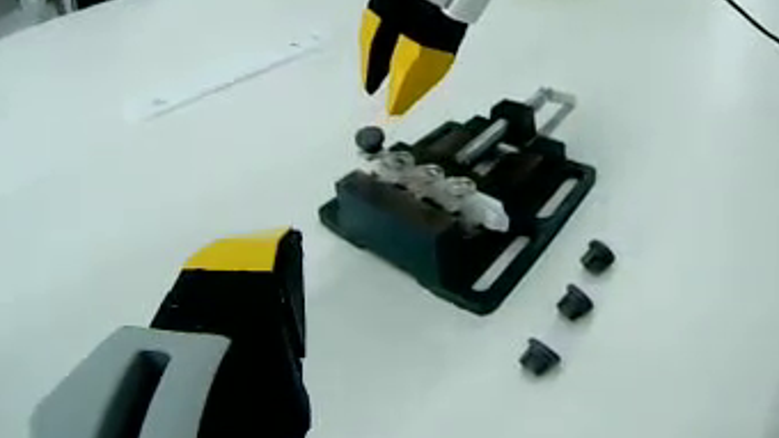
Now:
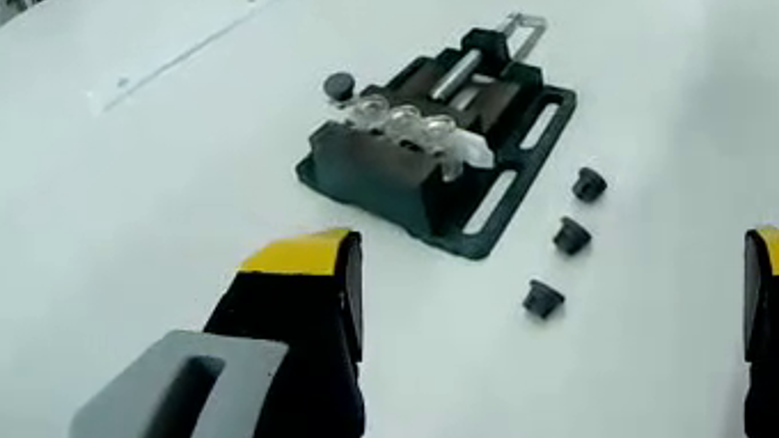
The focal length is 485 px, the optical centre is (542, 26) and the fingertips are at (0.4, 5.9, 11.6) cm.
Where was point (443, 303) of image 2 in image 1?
[446, 353]
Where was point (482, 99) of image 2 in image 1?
[504, 167]
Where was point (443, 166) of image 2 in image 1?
[459, 225]
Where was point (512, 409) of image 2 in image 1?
out of view
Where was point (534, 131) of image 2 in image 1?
[552, 202]
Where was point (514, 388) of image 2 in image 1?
[503, 436]
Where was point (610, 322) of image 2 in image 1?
[607, 382]
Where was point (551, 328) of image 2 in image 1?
[545, 384]
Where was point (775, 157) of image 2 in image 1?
out of view
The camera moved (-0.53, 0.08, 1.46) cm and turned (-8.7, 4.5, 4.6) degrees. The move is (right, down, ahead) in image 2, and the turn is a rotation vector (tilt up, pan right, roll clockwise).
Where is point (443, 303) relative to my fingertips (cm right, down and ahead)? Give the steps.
Match in image 1: (446, 353)
Lens distortion: too large to triangulate
Depth ≈ 20.3 cm
Right of the camera ≈ -4.8 cm
Down from the camera ≈ 13.4 cm
From the fingertips = (right, down, depth) - fingertips = (-4.8, 13.4, 20.3) - (0.4, 5.9, 11.6) = (-5.2, 7.5, 8.7) cm
Between the fingers? no
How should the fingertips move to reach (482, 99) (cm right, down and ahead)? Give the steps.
Match in image 1: (504, 167)
Lens distortion: small
Without the rotation = (504, 167) rotated by (8.7, -4.5, -4.6) degrees = (475, 95)
Shift in x = 475 - 482 = -7 px, too small to triangulate
Depth ≈ 30.9 cm
Right of the camera = (x - centre x) · depth / focal length = (482 - 542) · 30.9 / 485 = -3.8 cm
Down from the camera = (y - centre y) · depth / focal length = (99 - 26) · 30.9 / 485 = 4.7 cm
From the fingertips = (right, down, depth) - fingertips = (-3.8, 4.7, 30.9) - (0.4, 5.9, 11.6) = (-4.2, -1.2, 19.3) cm
Between the fingers? no
